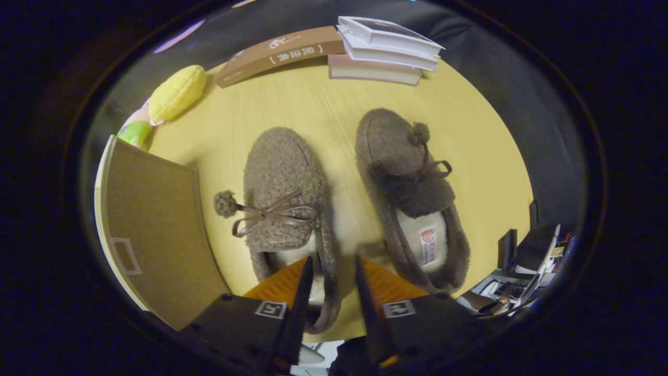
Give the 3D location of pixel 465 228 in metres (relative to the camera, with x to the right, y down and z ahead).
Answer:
(0.183, 0.057, 0.194)

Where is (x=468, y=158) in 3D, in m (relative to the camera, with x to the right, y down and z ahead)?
(0.211, -0.067, 0.214)

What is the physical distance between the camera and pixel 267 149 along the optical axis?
0.154 meters

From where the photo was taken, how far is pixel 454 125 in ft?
0.737

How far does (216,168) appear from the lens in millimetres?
197

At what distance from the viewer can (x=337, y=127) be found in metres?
0.213

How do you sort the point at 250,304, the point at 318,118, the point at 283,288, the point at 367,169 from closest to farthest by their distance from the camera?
the point at 250,304 → the point at 283,288 → the point at 367,169 → the point at 318,118

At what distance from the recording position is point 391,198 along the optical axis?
0.130 m

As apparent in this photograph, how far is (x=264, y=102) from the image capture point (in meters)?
0.219

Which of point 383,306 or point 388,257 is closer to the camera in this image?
point 383,306

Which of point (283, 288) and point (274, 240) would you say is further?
point (274, 240)

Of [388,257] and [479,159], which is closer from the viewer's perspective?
[388,257]

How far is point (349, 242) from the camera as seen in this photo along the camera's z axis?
18.7cm

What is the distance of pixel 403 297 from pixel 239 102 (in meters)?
0.356

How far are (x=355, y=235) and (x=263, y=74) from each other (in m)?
0.373

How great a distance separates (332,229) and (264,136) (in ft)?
0.460

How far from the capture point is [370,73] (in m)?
0.218

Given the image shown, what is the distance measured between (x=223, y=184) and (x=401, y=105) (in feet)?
0.973

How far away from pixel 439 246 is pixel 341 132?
0.194 meters

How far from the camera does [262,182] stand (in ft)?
0.461

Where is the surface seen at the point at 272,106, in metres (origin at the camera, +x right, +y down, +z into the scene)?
(-0.103, -0.156, 0.218)

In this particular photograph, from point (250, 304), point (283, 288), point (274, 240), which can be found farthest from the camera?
point (274, 240)

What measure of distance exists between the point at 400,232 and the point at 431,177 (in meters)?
0.059
